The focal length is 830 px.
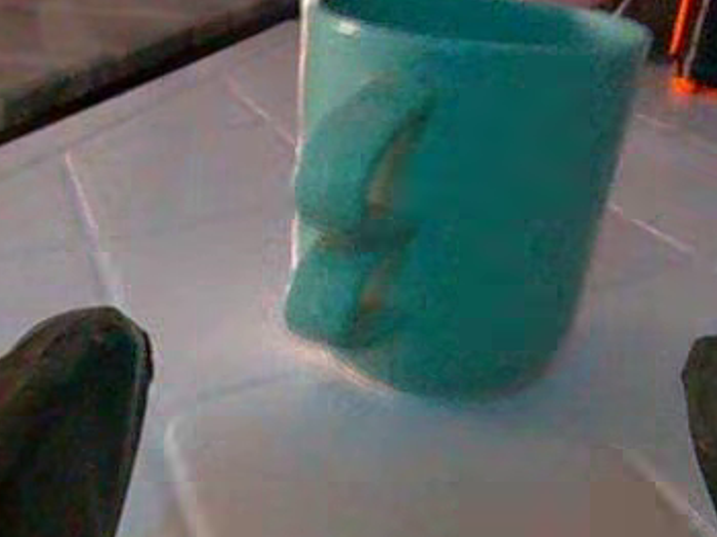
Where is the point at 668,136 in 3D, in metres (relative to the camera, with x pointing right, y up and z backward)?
(0.176, 0.074, -0.479)

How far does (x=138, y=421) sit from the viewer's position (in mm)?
98

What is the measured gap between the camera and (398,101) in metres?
0.165

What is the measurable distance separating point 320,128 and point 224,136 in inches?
9.76

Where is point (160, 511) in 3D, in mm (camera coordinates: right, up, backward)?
(-42, -52, -172)

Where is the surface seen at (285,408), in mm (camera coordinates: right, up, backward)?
(-18, -36, -209)

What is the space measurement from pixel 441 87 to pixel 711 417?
8.9cm

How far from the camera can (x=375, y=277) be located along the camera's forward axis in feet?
0.589

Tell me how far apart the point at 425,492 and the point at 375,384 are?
4.3cm

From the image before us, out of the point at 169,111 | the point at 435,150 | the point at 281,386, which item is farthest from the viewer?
the point at 169,111

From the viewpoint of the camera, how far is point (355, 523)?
0.572 ft

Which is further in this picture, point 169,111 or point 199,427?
point 169,111

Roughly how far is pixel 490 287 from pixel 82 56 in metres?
0.411

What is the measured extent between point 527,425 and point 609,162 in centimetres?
6.9

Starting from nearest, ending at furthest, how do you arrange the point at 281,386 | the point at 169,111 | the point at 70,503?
1. the point at 70,503
2. the point at 281,386
3. the point at 169,111

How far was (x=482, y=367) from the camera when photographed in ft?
0.644

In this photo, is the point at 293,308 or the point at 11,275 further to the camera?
the point at 11,275

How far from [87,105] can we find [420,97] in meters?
0.393

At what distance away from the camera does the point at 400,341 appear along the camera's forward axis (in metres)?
0.190

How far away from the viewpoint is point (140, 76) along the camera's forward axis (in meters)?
0.560

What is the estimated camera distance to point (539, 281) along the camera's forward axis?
0.624 feet

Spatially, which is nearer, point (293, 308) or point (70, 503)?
point (70, 503)

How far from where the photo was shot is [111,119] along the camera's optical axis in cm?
42.0
